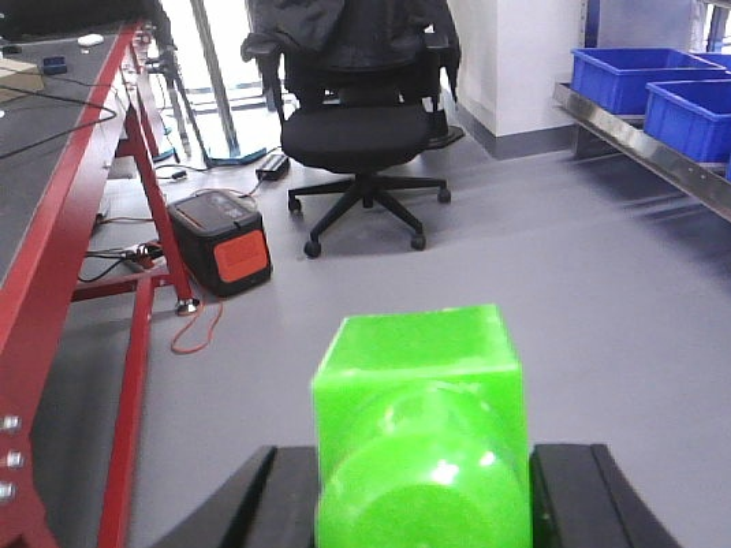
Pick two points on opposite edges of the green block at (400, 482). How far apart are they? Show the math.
Actual size ≈ 2.9 cm
Edges: (319, 486), (529, 478)
Size in the image = √((529 - 319)² + (486 - 478)²) = 210 px
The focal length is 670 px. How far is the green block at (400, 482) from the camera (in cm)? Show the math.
Depth = focal length · actual size / size in the image = 670 · 2.9 / 210 = 9.3 cm
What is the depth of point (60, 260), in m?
1.00
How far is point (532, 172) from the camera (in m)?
2.91
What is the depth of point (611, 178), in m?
2.81
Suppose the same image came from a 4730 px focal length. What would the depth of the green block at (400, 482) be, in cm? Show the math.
Depth = focal length · actual size / size in the image = 4730 · 2.9 / 210 = 65.3 cm
